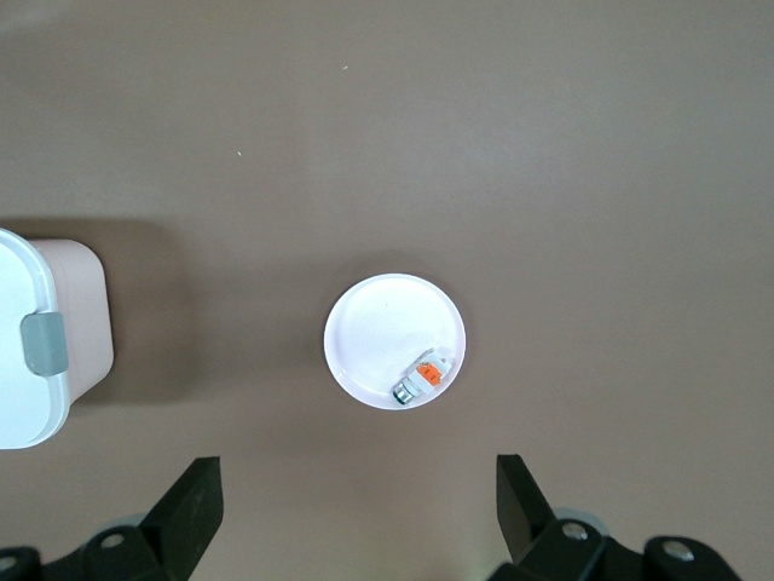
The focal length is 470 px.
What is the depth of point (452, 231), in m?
0.60
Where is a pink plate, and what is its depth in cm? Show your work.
Location: (375, 328)
Edge pixels: (323, 342), (466, 342)
Span in pixels = 466 - 323 = 143 px
Physical span ≈ 18.7 cm
Distance = focal length × physical span / span in pixels = 470 × 18.7 / 143 = 61.5 cm
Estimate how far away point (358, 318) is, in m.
0.62
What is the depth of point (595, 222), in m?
0.59
